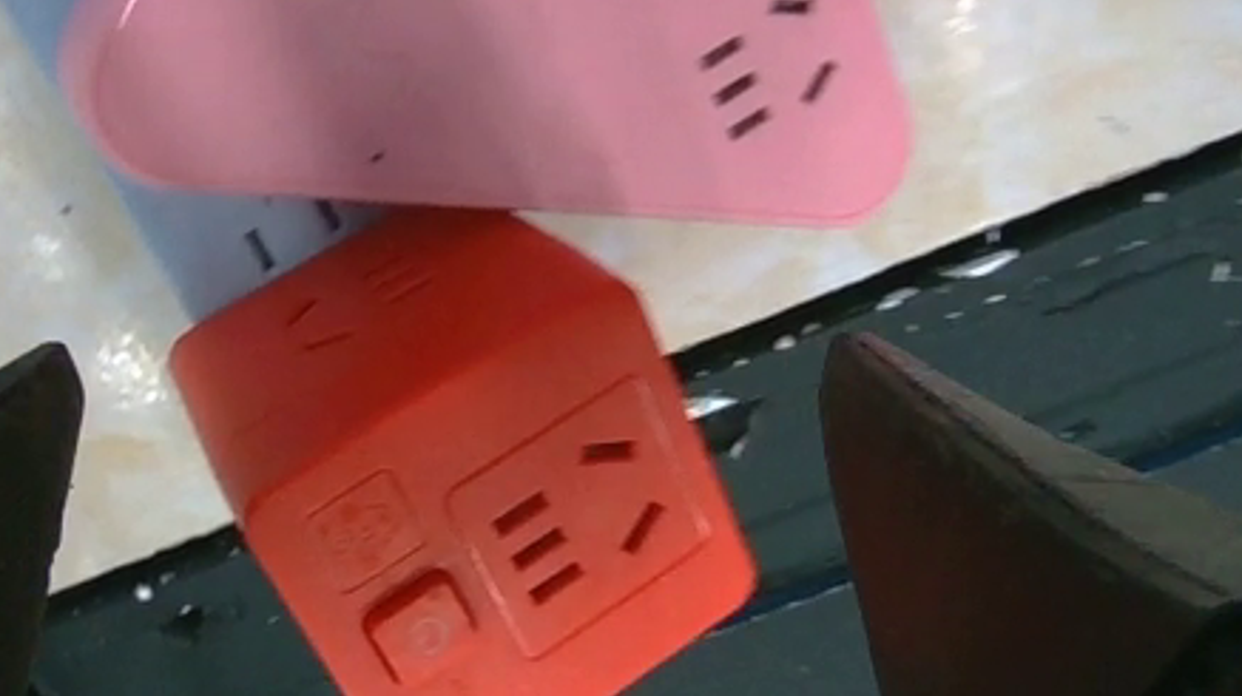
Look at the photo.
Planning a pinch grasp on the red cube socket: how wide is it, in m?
0.057

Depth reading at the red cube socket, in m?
0.152

